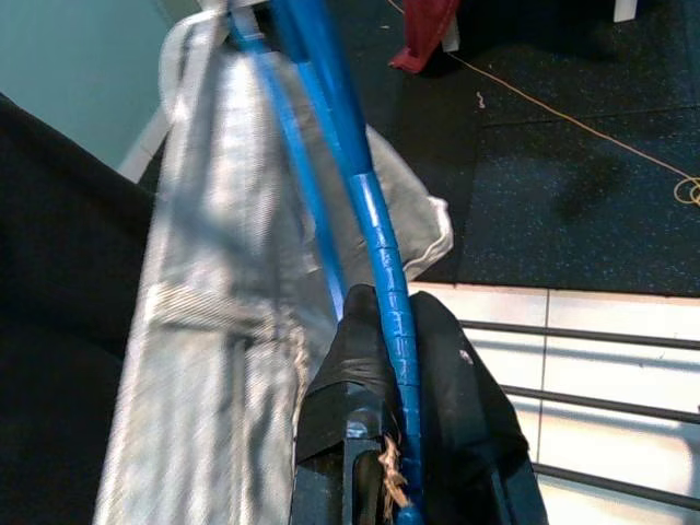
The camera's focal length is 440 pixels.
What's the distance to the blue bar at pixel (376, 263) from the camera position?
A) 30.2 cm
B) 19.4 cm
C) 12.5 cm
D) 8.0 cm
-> D
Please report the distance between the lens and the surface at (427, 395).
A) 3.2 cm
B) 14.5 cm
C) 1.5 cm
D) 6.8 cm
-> D
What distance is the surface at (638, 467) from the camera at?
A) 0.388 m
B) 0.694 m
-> B
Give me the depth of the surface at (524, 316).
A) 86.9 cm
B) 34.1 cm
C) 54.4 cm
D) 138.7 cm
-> A
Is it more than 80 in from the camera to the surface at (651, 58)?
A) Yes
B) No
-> B
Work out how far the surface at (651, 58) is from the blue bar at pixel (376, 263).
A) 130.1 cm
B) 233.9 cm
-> A
